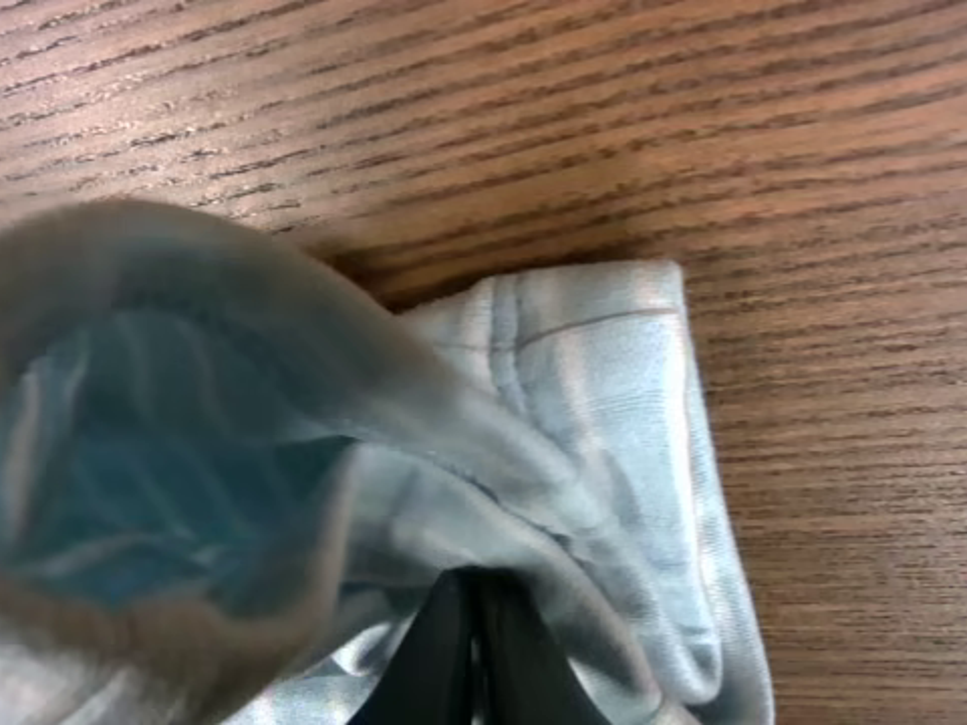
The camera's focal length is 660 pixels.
Is the cloth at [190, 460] within a radius of 20 millimetres around the gripper fingertips? Reply YES or NO.
NO
